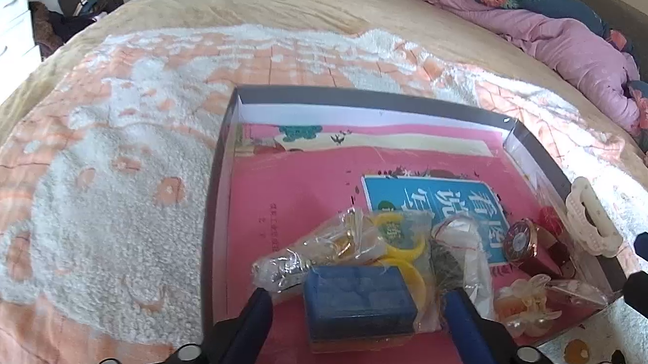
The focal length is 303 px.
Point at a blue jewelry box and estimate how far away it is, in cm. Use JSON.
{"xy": [357, 302], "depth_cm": 11.6}
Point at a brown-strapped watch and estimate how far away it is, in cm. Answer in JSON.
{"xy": [525, 248], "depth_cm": 19.2}
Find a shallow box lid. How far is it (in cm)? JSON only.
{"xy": [220, 182], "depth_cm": 16.8}
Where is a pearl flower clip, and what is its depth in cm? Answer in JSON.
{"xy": [531, 299], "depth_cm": 15.9}
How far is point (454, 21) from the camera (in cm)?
95.2
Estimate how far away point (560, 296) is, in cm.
16.4
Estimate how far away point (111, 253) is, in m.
0.141
